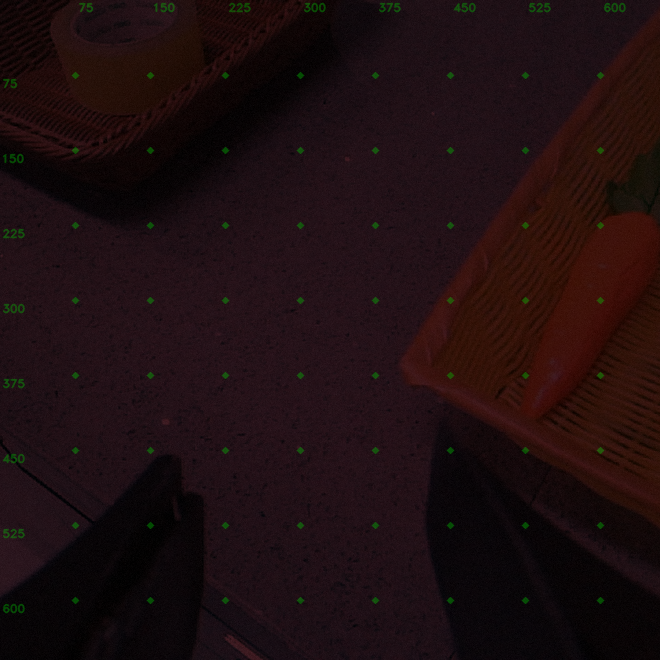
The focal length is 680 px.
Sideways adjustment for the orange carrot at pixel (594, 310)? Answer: right 14.6 centimetres
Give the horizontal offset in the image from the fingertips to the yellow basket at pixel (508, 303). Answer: right 10.2 centimetres
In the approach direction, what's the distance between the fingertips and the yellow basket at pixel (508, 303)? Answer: 22.6 centimetres
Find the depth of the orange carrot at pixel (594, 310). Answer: 34.4 centimetres
